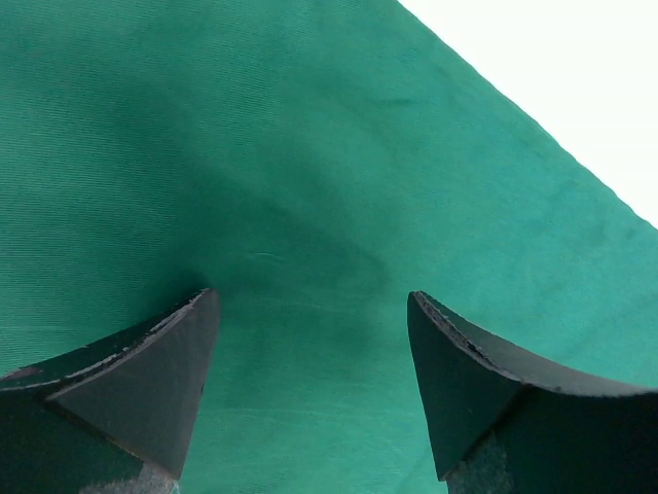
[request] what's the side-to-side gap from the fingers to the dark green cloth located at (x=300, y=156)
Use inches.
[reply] 0.2 inches to the left
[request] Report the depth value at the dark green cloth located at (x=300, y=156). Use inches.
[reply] About 5.8 inches
